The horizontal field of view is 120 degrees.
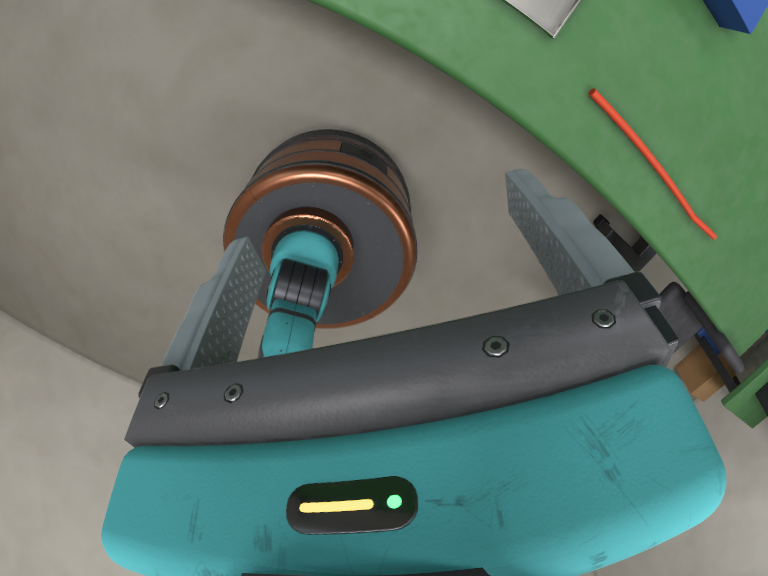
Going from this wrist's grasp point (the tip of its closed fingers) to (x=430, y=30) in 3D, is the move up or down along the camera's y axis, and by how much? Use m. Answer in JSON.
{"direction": "up", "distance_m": 0.319}

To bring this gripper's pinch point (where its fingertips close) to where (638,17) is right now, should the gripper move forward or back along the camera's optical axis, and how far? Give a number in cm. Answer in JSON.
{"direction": "forward", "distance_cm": 20.7}

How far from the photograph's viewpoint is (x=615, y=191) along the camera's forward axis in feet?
1.836

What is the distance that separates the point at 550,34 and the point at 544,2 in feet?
0.162

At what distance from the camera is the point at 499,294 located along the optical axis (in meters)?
1.751

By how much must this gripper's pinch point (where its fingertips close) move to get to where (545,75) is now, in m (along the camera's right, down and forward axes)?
(0.241, -0.285, 0.289)

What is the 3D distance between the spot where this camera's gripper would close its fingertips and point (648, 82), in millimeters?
605

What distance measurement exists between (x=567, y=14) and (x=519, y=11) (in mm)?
75

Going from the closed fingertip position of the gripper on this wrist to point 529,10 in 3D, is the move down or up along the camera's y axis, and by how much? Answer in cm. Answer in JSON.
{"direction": "up", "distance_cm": 35.5}

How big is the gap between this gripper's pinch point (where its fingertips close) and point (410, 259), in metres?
0.924

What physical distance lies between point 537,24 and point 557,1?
0.054 m

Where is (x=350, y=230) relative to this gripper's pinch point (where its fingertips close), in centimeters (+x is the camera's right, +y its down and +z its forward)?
(-8.9, -13.1, 84.6)

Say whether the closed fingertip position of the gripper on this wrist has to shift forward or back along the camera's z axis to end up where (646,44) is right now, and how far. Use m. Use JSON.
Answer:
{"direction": "forward", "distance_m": 0.234}

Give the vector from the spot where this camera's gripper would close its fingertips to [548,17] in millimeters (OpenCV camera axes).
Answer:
(233, -351, 228)

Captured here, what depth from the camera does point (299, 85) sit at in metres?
1.111

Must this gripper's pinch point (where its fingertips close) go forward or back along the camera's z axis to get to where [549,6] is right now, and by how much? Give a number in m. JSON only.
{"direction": "forward", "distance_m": 0.217}

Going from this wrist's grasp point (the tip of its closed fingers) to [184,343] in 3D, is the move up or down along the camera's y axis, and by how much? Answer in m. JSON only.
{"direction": "down", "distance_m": 0.045}

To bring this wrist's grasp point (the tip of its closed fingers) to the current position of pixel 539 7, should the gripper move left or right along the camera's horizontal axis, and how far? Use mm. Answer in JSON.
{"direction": "right", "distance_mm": 218}

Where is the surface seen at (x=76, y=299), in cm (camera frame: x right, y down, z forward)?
(-189.1, 7.1, 169.3)

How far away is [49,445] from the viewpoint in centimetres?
149.4
